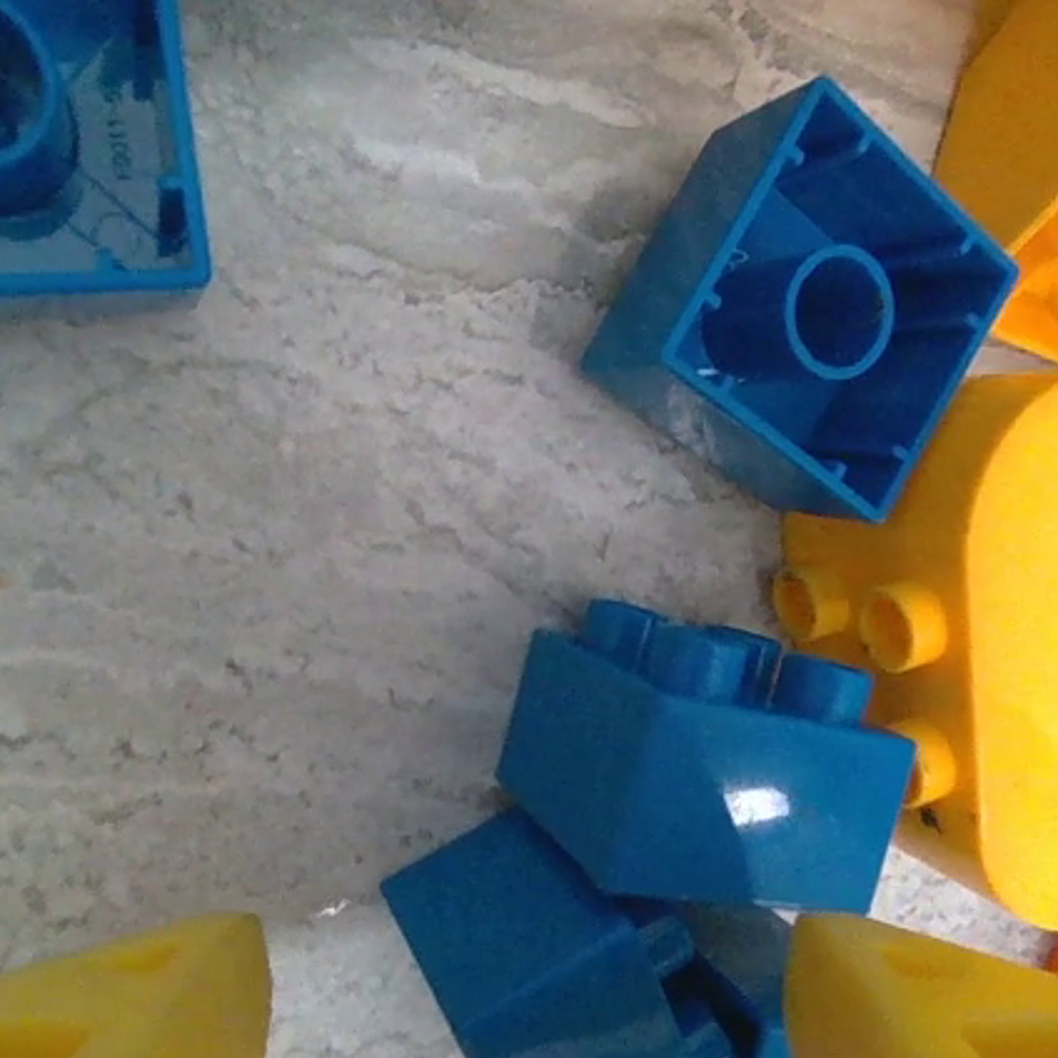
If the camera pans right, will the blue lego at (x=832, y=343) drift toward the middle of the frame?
yes
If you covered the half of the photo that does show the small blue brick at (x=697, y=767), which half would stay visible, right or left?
left
